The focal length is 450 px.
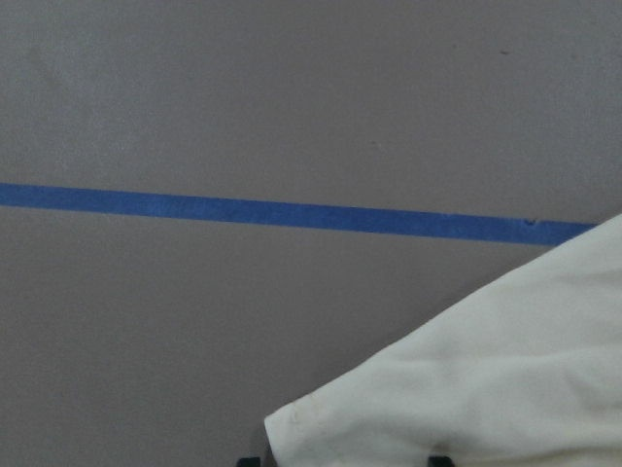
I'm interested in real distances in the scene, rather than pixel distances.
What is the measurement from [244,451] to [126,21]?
0.648 feet

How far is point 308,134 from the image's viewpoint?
0.625 ft

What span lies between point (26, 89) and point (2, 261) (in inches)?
3.21

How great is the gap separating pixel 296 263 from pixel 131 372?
0.241 feet

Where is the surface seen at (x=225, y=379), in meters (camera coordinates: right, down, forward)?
(-0.031, 0.052, 0.165)

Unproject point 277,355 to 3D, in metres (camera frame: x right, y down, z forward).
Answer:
(-0.012, 0.044, 0.166)

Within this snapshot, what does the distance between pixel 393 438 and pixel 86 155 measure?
0.550 feet

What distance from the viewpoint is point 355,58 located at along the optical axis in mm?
199

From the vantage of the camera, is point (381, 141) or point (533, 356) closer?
point (533, 356)

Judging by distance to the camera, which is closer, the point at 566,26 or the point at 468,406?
the point at 468,406

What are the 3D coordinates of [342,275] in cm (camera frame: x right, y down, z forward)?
(1.2, 1.5, 17.2)

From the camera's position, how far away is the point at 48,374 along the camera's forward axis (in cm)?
17.0

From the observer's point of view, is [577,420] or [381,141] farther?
[381,141]

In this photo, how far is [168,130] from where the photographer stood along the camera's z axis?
196 millimetres

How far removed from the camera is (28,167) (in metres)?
0.196

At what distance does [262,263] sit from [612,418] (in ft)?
0.428

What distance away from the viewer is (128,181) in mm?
191

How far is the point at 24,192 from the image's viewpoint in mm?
193

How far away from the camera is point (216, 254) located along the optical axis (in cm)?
17.8

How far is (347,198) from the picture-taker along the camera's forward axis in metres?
0.181

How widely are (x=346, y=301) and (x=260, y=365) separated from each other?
39 mm
